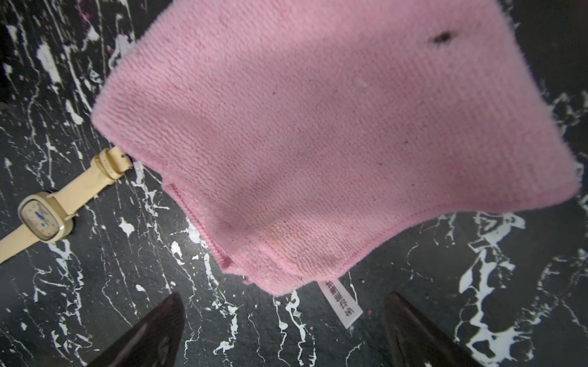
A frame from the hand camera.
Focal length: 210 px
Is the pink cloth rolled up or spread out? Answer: The pink cloth is spread out, with some folding at its lower edge.
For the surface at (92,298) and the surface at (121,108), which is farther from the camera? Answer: the surface at (92,298)
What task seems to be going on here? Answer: The gripper seems to be handling or folding a pink cloth on a dark patterned surface.
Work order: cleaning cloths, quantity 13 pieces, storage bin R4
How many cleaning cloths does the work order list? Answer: 13 pieces
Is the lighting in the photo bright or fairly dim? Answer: Fairly dim
